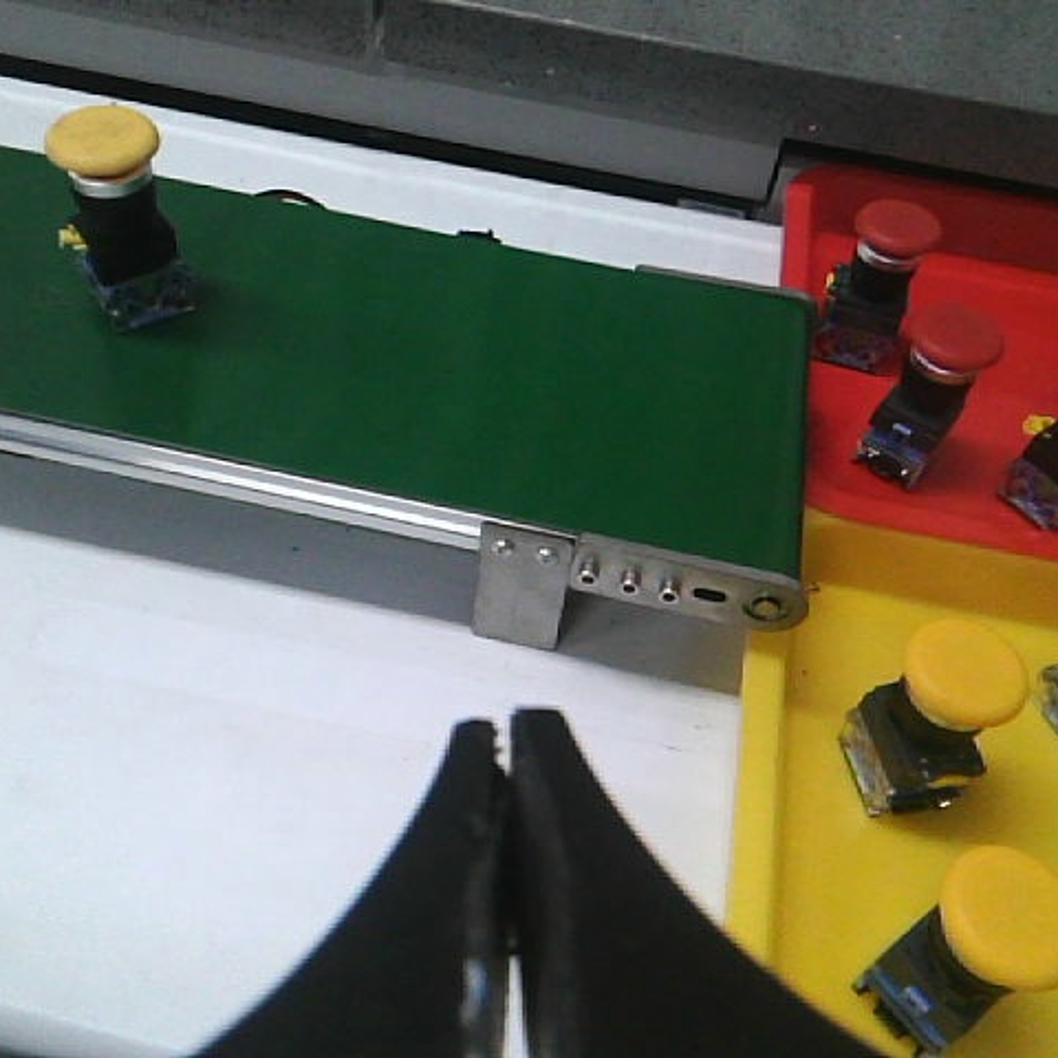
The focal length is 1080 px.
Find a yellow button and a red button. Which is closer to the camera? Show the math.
Yellow button: at (1012, 920), depth ≈ 28.8 cm
Red button: at (898, 230), depth ≈ 48.0 cm
Comparison: 28.8 < 48.0
Answer: yellow button
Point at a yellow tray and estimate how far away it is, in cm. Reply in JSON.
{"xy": [829, 882], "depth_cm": 36.8}
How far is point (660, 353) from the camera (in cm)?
43.1
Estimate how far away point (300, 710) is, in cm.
39.8
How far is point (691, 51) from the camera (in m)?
0.541
